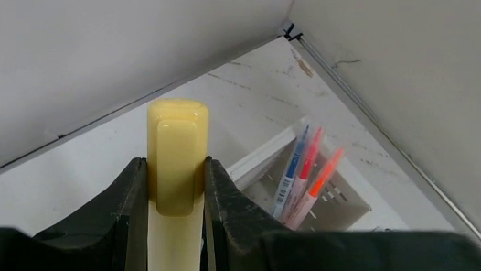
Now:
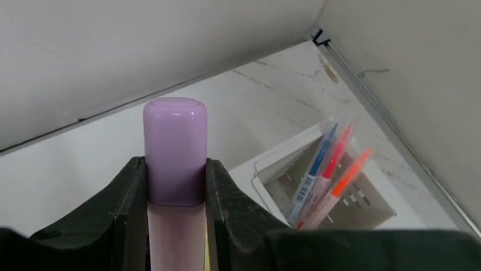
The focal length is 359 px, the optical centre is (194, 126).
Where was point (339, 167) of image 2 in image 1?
[315, 166]
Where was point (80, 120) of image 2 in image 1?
[60, 137]
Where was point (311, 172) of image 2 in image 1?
[288, 174]
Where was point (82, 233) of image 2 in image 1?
on the gripper
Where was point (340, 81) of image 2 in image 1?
[314, 75]
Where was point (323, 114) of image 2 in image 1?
[300, 109]
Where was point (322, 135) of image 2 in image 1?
[295, 137]
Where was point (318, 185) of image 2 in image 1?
[296, 186]
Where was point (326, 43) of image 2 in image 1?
[298, 37]
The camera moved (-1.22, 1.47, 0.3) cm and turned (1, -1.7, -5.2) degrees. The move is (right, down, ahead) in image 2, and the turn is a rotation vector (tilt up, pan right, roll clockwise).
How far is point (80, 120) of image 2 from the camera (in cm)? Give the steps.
In image 1: (60, 137)
Lens distortion: small
With the camera's turn undone = (60, 137) rotated by (-1, 1.7, 5.2) degrees = (71, 132)
Shift in y = 132 − 120 = 12 px
Pixels from centre = 132 − 126 = 6 px
Depth = (focal length × move down − pixels from centre × move ahead) / shift = (359 × 1.47 − 6 × 0.3) / 12 = (527.73 − 1.8) / 12 = 525.93 / 12 = 43.8 cm
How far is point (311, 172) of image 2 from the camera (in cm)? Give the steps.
In image 1: (288, 174)
Lens distortion: small
With the camera's turn undone = (288, 174) rotated by (-1, 1.7, 5.2) degrees = (295, 190)
Shift in y = 190 − 172 = 18 px
Pixels from centre = 190 − 126 = 64 px
Depth = (focal length × move down − pixels from centre × move ahead) / shift = (359 × 1.47 − 64 × 0.3) / 18 = (527.73 − 19.2) / 18 = 508.53 / 18 = 28.3 cm
